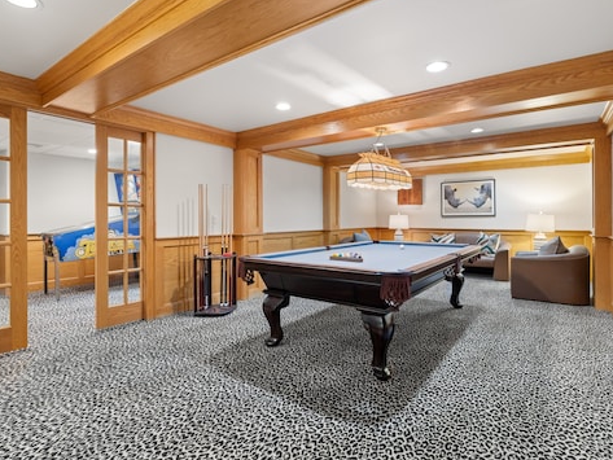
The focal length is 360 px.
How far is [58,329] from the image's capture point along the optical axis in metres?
3.76

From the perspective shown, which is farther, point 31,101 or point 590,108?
point 590,108

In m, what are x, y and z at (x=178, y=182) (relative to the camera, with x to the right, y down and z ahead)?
(-1.59, -0.60, 4.40)

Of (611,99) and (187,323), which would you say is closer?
(611,99)

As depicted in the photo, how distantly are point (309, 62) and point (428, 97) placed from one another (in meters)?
1.32

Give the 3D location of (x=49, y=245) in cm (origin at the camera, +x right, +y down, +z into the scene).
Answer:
(-369, 22, 511)

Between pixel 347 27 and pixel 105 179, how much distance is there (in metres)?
2.92

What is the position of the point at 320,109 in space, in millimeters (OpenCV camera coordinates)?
(154, -1340, 3958)

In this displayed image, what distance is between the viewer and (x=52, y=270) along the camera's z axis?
236 inches

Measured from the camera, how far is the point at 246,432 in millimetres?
1934

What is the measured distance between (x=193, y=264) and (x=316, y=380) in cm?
260

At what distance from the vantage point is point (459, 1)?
1.94 m

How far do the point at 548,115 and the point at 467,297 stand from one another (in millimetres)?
2522

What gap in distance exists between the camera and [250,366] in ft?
9.12

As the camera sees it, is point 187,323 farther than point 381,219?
No

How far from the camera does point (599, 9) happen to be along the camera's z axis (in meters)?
2.06

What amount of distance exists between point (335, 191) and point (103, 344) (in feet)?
16.8

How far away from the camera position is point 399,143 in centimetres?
576

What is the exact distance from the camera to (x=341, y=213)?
25.7 feet

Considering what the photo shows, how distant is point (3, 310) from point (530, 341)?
4791 mm

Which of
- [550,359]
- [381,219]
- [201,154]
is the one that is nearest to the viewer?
[550,359]

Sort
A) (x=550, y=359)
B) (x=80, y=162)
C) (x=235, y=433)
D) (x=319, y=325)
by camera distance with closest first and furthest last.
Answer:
(x=235, y=433)
(x=550, y=359)
(x=319, y=325)
(x=80, y=162)

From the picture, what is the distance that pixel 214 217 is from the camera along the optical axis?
15.9 ft
